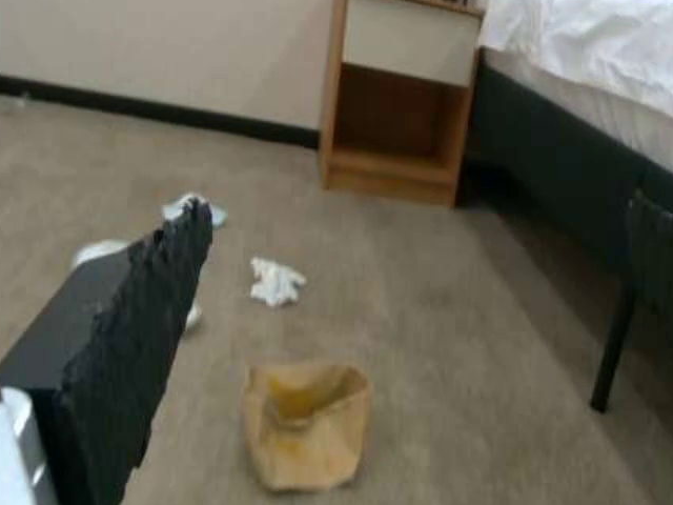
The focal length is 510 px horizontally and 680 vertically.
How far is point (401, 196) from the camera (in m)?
1.511
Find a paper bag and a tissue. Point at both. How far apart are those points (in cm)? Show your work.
Paper bag: at (307, 421), depth ≈ 67.0 cm
Tissue: at (278, 279), depth ≈ 97.9 cm
Offset in the image plane ≈ 15.2 cm
Depth offset = 97.9 - 67.0 = 30.9 cm
Total distance = sqrt(offset in the image plane^2 + depth offset^2) = sqrt(15.2^2 + 30.9^2) = 34.4 cm
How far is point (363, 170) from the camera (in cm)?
148.2
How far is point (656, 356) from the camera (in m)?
1.050
